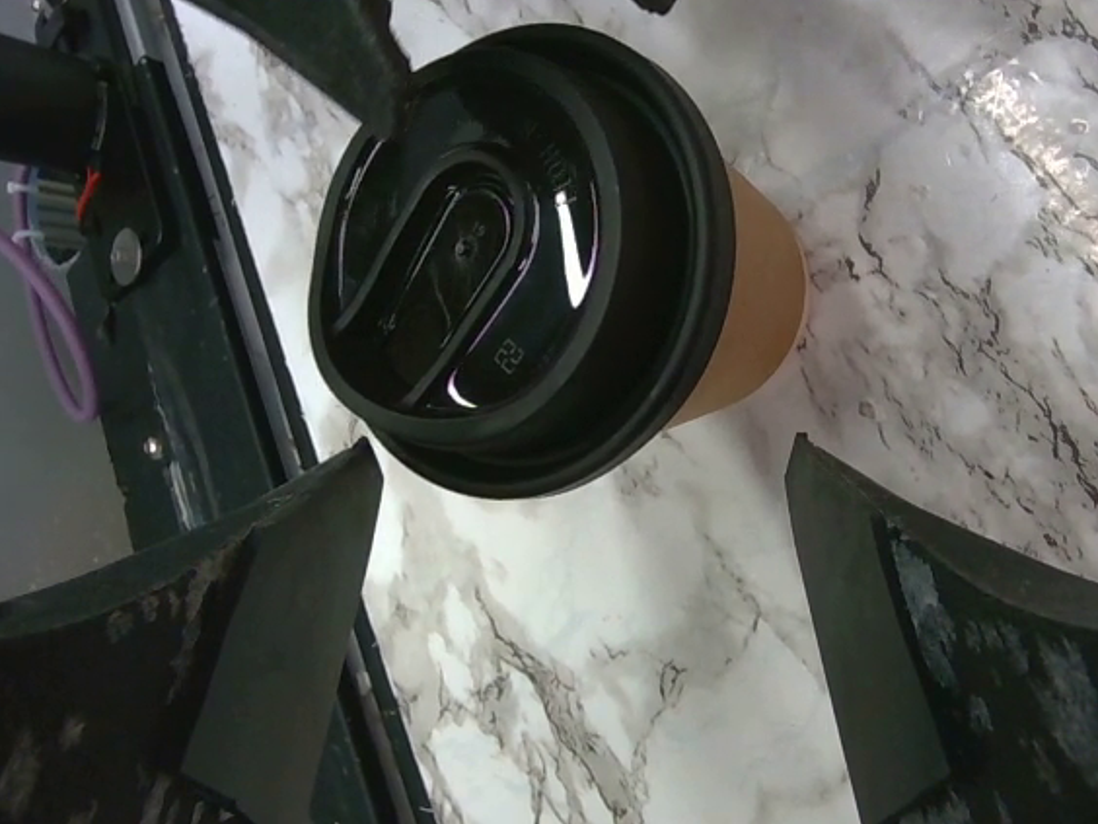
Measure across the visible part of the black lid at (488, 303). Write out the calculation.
True size ≈ 7.8 cm
Edges: (371, 425), (686, 99)
Size in the image = √((686 − 371)² + (425 − 99)²) = 453 px
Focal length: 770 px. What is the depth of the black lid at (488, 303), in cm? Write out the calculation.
Depth = focal length × true size ÷ size in the image = 770 × 7.8 ÷ 453 = 13.3 cm
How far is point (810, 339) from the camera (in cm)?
20.9
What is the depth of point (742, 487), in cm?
21.9
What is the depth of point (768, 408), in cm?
21.5
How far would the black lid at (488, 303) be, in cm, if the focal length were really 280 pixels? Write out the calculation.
Depth = focal length × true size ÷ size in the image = 280 × 7.8 ÷ 453 = 4.8 cm
